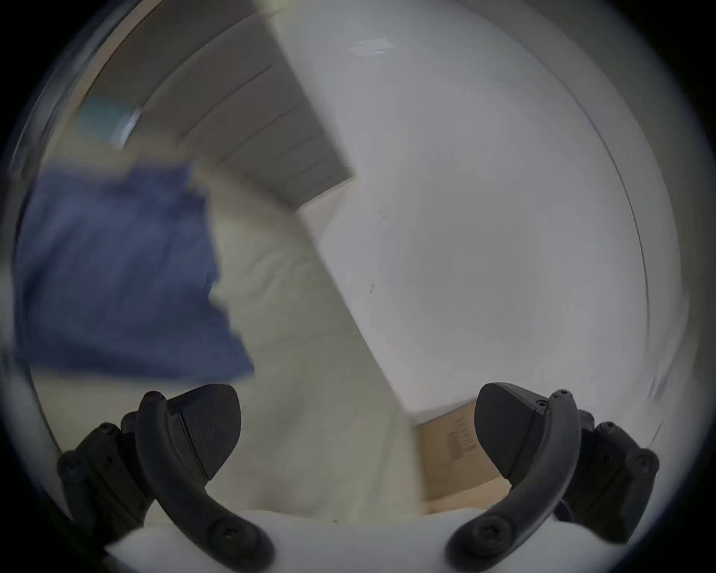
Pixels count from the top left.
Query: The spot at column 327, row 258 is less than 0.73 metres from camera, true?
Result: No.
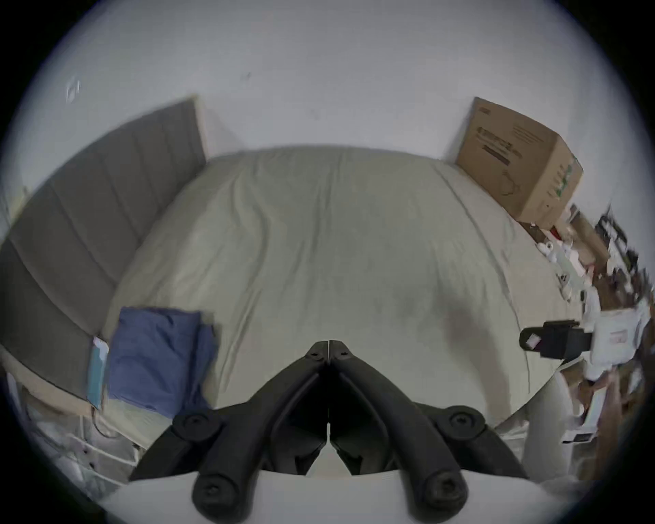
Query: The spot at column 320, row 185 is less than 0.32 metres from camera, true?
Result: No.
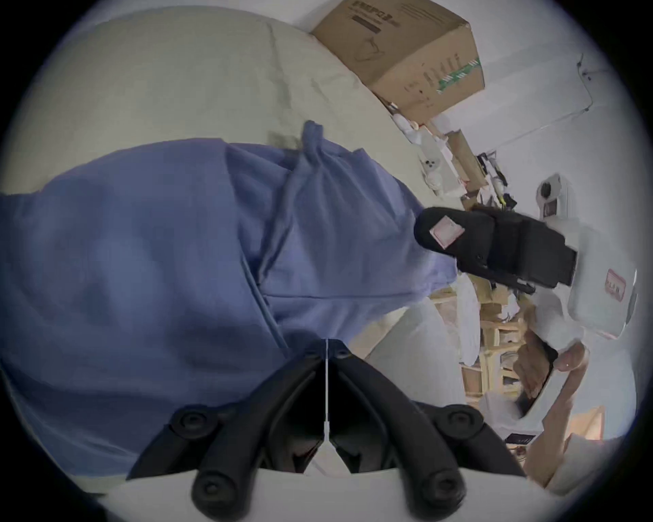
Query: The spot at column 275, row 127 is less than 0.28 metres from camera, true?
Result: Yes.
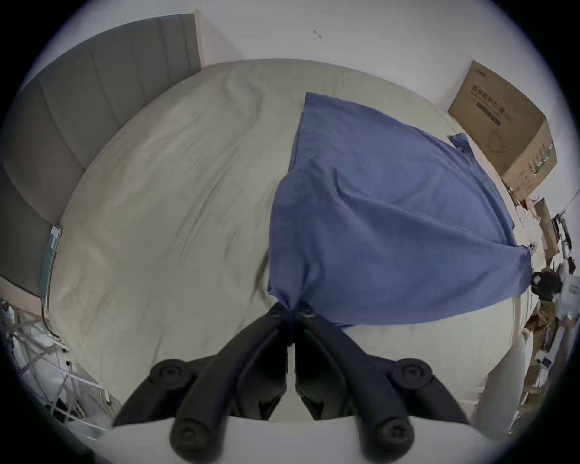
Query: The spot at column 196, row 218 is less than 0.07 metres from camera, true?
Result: No.
